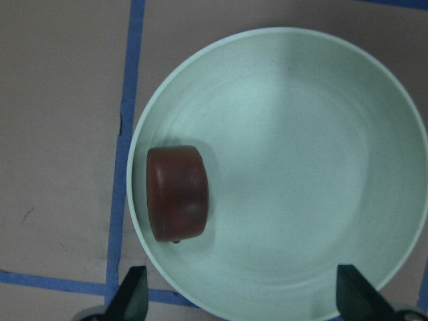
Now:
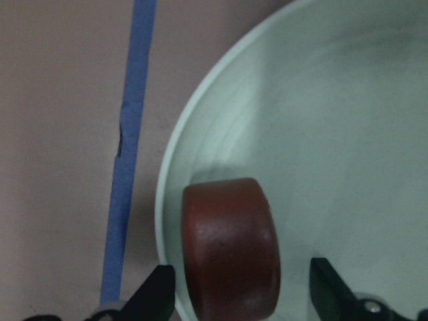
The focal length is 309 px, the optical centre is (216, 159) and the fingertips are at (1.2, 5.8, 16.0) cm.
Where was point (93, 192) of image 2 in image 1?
[104, 160]
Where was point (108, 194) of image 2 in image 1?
[113, 161]
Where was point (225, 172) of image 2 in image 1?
[174, 142]
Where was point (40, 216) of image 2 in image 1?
[68, 178]
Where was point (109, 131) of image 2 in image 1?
[113, 118]
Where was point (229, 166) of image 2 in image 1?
[177, 138]
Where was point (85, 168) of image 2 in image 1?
[98, 143]
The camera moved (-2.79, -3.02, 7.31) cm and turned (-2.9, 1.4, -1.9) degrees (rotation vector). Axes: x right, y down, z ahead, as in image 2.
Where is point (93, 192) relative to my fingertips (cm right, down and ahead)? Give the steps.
Same point in image 1: (104, 160)
Lens distortion: small
Without the rotation = (104, 160) rotated by (2.9, -1.4, 1.9) degrees = (96, 140)
Parallax in y = 140 - 192 = -52 px
Pixels from centre = 140 - 159 = -19 px
Depth = (focal length * move down - pixels from centre * move ahead) / parallax = (309 * (-3.02) - (-19) * 7.31) / (-52) = (-933.18 - (-138.89)) / (-52) = -794.29 / (-52) = 15.3 cm
Right of the camera = (x - centre x) * depth / focal length = (93 - 216) * 15.3 / 309 = -6.1 cm
Down from the camera = (y - centre y) * depth / focal length = (192 - 159) * 15.3 / 309 = 1.6 cm
From the fingertips = (right, down, depth) - fingertips = (-6.1, 1.6, 15.3) - (1.2, 5.8, 16.0) = (-7.3, -4.2, -0.7) cm
Between the fingers? no
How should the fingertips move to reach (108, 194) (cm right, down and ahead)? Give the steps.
Same point in image 1: (113, 161)
Lens distortion: small
Without the rotation = (113, 161) rotated by (2.9, -1.4, 1.9) degrees = (105, 142)
Parallax in y = 142 - 194 = -52 px
Pixels from centre = 142 - 159 = -17 px
Depth = (focal length * move down - pixels from centre * move ahead) / parallax = (309 * (-3.02) - (-17) * 7.31) / (-52) = (-933.18 - (-124.27)) / (-52) = -808.91 / (-52) = 15.6 cm
Right of the camera = (x - centre x) * depth / focal length = (108 - 216) * 15.6 / 309 = -5.5 cm
Down from the camera = (y - centre y) * depth / focal length = (194 - 159) * 15.6 / 309 = 1.8 cm
From the fingertips = (right, down, depth) - fingertips = (-5.5, 1.8, 15.6) - (1.2, 5.8, 16.0) = (-6.7, -4.0, -0.4) cm
Between the fingers? no
